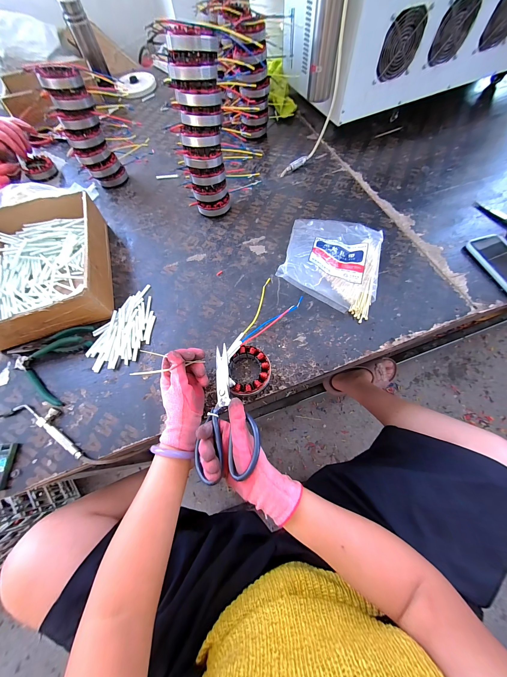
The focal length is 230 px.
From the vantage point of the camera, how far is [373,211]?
22.81 inches

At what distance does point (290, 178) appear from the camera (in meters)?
0.654

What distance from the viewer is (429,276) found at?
0.486m

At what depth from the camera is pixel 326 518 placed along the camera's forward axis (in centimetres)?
28.2

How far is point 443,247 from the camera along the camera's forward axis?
517 mm

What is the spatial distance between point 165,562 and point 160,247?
59.1 centimetres

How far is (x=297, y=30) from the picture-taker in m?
0.665

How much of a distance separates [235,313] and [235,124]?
0.657m

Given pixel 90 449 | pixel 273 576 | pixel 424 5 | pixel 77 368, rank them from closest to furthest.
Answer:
1. pixel 273 576
2. pixel 90 449
3. pixel 77 368
4. pixel 424 5

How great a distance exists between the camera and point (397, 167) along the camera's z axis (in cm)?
65.1

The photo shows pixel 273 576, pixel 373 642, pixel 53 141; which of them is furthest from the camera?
pixel 53 141

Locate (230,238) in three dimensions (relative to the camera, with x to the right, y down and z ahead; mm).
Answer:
(-57, -247, 572)

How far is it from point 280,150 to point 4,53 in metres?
1.064

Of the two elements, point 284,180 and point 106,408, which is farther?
point 284,180

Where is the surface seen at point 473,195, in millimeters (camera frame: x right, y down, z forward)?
(567, -368, 597)

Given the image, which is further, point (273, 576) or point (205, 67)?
point (205, 67)

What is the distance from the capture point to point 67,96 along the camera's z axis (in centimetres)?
52.2

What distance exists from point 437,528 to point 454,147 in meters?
0.974

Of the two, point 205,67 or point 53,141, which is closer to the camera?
point 205,67

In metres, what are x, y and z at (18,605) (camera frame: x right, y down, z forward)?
(-0.301, 0.341, 0.297)

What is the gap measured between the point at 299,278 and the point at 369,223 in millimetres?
290

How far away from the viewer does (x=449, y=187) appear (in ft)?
2.005

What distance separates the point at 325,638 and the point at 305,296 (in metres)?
0.464
